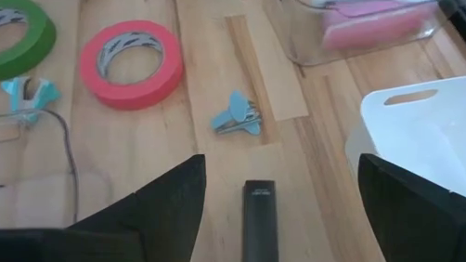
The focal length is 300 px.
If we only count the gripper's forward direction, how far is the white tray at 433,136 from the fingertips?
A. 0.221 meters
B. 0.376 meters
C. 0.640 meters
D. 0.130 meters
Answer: A. 0.221 meters
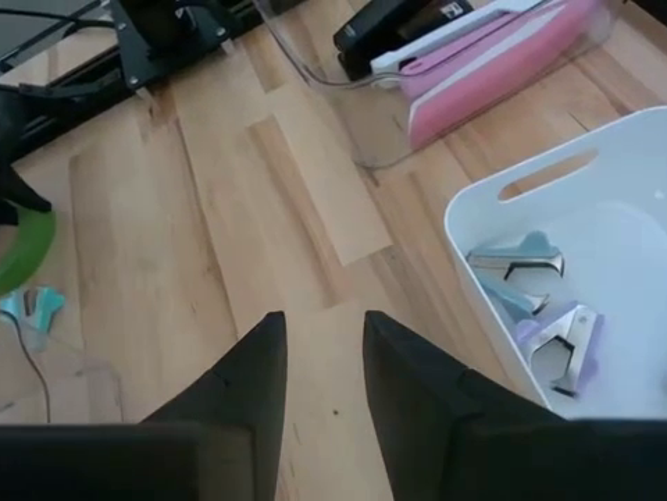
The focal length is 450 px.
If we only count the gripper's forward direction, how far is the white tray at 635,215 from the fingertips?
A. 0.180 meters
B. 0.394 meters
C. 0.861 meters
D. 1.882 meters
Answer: A. 0.180 meters
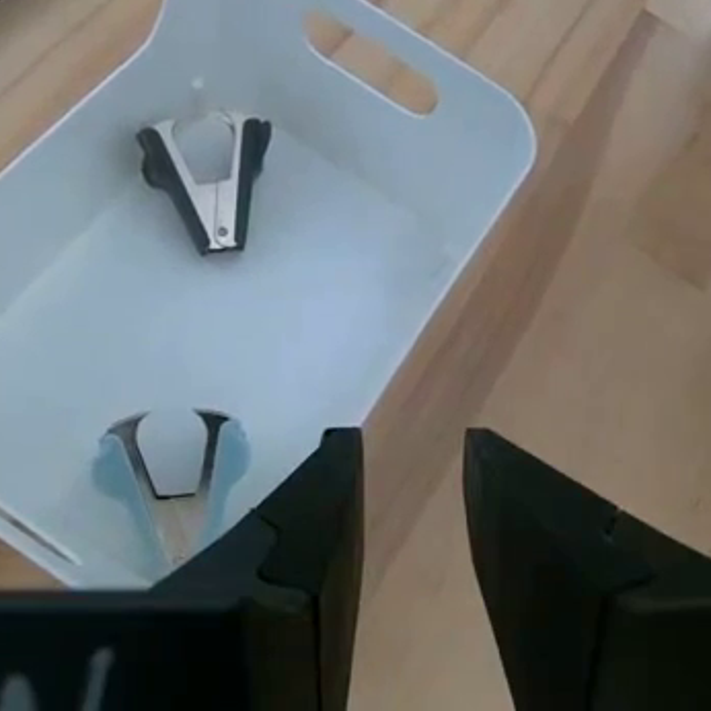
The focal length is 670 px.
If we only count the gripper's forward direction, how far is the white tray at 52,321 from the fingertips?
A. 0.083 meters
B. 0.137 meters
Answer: B. 0.137 meters
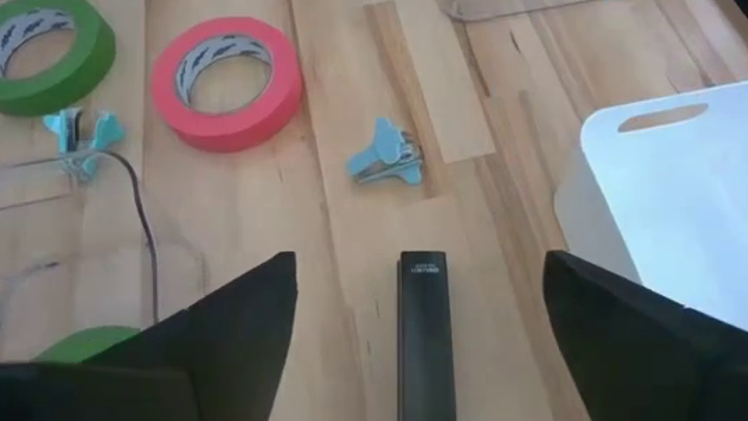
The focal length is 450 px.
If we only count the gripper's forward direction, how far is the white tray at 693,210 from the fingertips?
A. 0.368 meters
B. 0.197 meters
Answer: B. 0.197 meters
